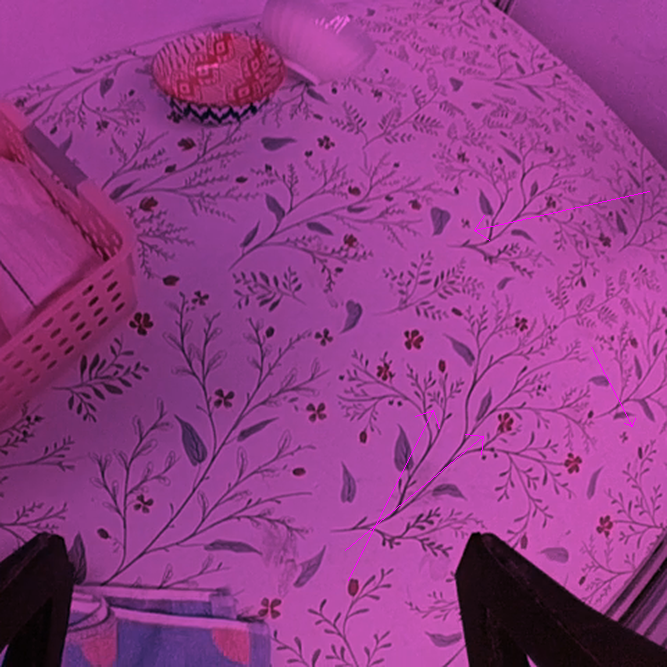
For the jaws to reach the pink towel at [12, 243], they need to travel 16.2 cm to the left, 1.8 cm up and 20.5 cm forward.
